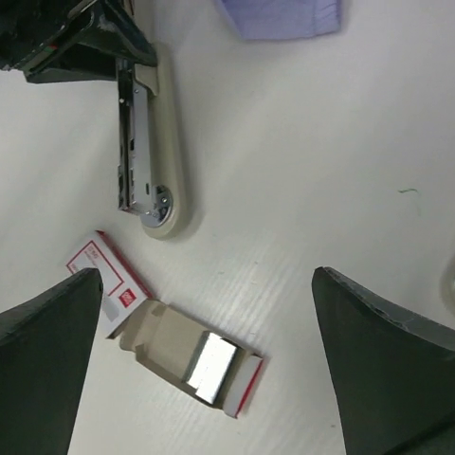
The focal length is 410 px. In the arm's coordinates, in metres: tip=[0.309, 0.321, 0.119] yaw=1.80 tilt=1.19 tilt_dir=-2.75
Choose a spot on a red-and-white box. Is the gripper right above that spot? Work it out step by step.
Red-and-white box: at (127, 293)
Spot straight below the gripper: (273, 302)
Gap right in the image ≈ -0.094 m
Gap up in the image ≈ 0.007 m
Image right, in the arm's axes = (cos(yaw), sin(yaw)) = (cos(1.80), sin(1.80)) = (-0.227, 0.974)
Image up, in the arm's axes = (-sin(yaw), cos(yaw)) = (-0.974, -0.227)
Move = gap right * image right + gap up * image up = -0.094 * (-0.227, 0.974) + 0.007 * (-0.974, -0.227) = (0.015, -0.093) m
New position = tip + move = (0.309, 0.321) + (0.015, -0.093) = (0.324, 0.228) m
Distance to move = sqrt(0.015^2 + (-0.093)^2) = 0.094 m
Lined up (within 0.02 m)? 0.094 >= 0.02, so no
